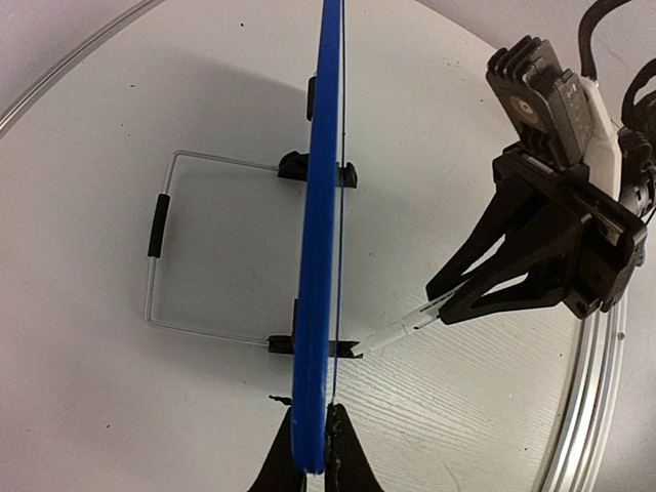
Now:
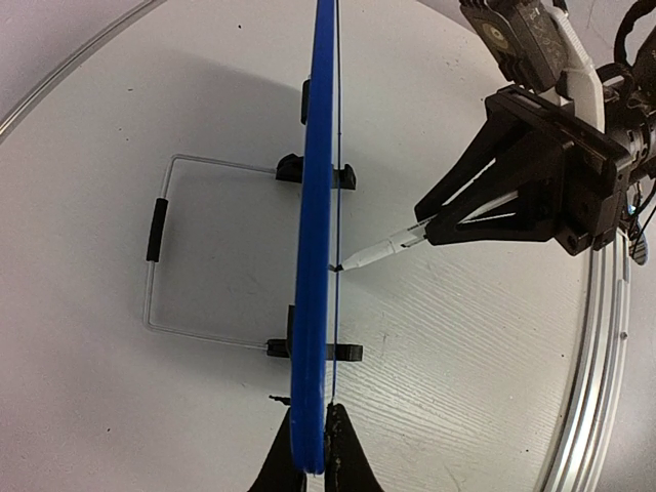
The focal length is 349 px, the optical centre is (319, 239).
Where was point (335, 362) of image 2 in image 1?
[336, 359]
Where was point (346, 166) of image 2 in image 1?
[349, 164]
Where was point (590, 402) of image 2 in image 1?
[588, 401]
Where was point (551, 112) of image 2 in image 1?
moved
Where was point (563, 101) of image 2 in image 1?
moved
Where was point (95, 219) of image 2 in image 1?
[96, 215]
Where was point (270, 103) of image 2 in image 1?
[272, 101]
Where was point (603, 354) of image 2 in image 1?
[600, 354]
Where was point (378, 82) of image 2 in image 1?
[380, 82]
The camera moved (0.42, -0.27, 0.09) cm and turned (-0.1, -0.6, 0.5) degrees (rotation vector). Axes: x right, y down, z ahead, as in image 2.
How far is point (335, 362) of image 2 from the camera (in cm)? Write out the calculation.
In image 1: (336, 359)
Lens distortion: small
With the camera's turn undone = (336, 359) rotated by (0.1, 0.6, -0.5) degrees = (341, 358)
Shift in x = 341 − 335 = 6 px, too small to triangulate
Estimated depth ≈ 26.9 cm
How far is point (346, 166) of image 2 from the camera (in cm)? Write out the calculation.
In image 1: (349, 164)
Lens distortion: small
With the camera's turn undone = (349, 164) rotated by (0.1, 0.6, -0.5) degrees = (352, 163)
Shift in x = 352 − 346 = 6 px, too small to triangulate
Estimated depth ≈ 31.8 cm
